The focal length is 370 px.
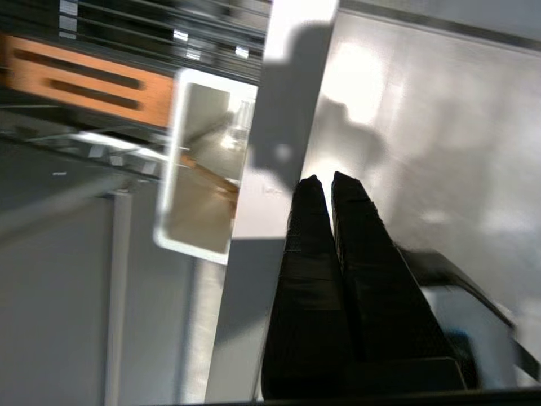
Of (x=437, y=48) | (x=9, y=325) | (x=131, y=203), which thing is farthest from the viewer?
(x=437, y=48)

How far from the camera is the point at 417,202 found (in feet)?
2.784

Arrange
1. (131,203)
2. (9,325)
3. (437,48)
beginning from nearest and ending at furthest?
(9,325) < (131,203) < (437,48)

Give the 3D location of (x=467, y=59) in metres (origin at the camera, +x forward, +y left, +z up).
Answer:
(0.733, -0.412, 0.301)

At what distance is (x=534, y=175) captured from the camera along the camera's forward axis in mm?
777

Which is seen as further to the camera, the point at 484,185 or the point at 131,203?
the point at 484,185

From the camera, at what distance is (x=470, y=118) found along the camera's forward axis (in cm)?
76.6

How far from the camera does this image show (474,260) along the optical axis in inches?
34.66

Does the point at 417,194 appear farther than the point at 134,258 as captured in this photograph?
Yes

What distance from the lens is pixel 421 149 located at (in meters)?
0.809

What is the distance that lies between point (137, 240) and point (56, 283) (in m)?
0.155

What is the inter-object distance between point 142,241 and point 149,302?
0.440 ft

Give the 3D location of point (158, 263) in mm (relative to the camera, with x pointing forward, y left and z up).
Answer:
(657, 196, -105)

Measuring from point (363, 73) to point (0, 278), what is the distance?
722 mm

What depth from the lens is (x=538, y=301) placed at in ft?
2.911

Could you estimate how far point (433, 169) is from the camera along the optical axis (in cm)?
81.7

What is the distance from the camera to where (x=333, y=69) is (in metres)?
0.810

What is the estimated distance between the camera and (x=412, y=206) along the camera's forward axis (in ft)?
2.802

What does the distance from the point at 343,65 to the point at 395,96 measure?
0.437 ft

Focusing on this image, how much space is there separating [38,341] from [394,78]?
0.763m

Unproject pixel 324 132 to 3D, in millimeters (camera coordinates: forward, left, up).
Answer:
(850, -125, 166)

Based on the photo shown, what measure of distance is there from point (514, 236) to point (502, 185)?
0.142 metres
